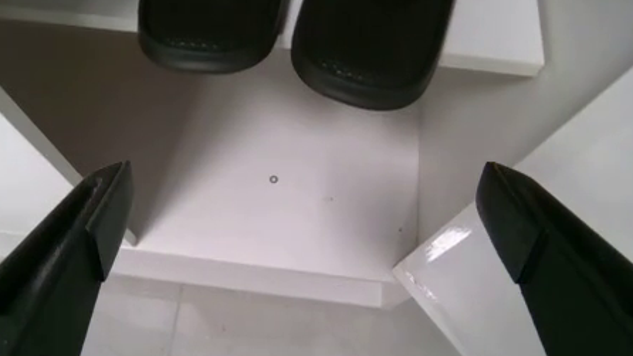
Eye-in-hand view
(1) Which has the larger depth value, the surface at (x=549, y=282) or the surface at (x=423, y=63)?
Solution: surface at (x=423, y=63)
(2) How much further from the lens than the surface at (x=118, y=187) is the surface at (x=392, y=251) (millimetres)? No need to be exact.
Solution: 279
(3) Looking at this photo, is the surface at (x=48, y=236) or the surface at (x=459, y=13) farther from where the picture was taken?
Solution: surface at (x=459, y=13)
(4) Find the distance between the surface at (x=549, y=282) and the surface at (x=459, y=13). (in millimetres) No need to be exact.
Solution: 160
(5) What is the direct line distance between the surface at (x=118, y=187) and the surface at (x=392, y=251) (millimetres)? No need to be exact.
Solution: 306
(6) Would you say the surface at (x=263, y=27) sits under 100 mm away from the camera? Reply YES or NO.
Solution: NO
